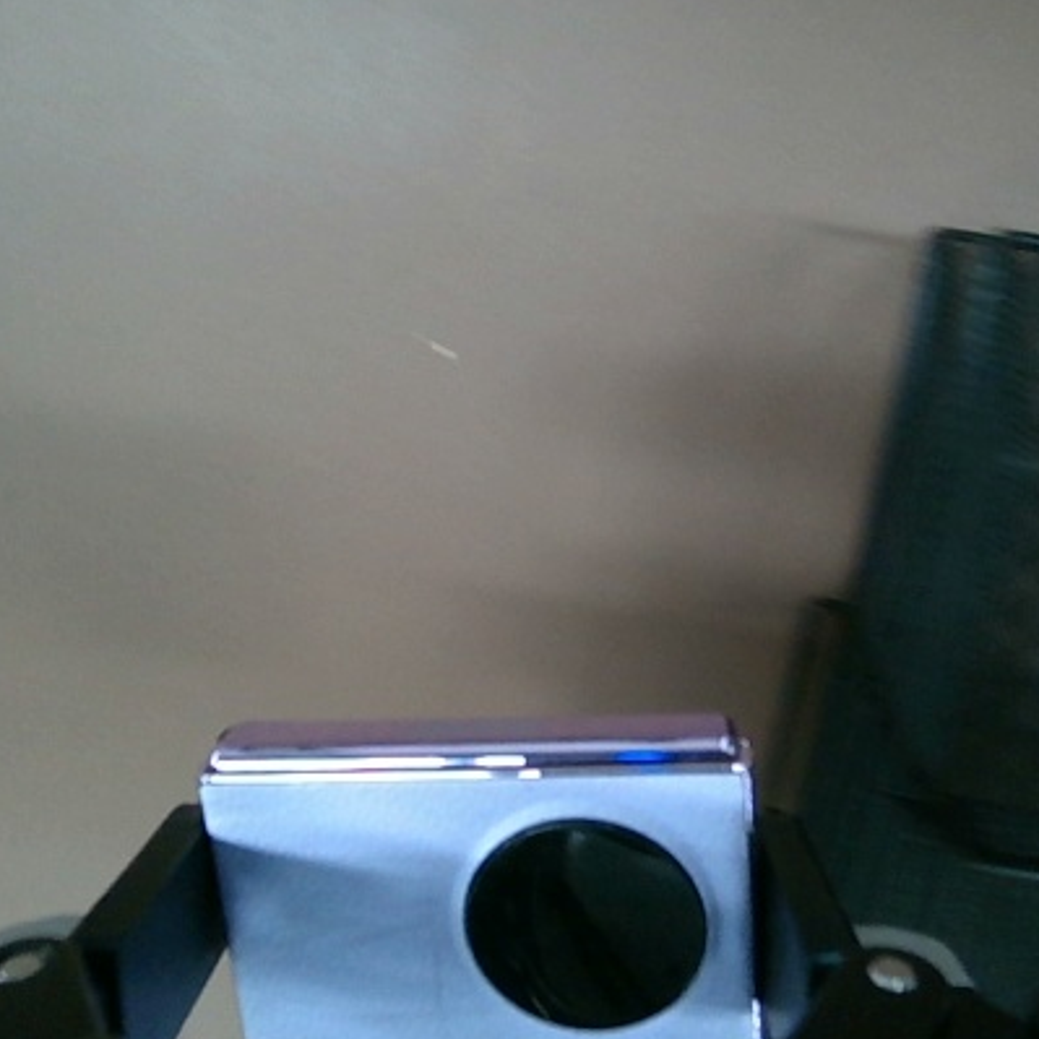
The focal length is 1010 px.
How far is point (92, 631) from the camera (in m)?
0.396
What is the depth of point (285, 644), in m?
0.392
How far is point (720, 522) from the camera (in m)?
0.367
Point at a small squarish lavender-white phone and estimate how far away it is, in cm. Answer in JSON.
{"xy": [350, 891], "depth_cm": 14.0}
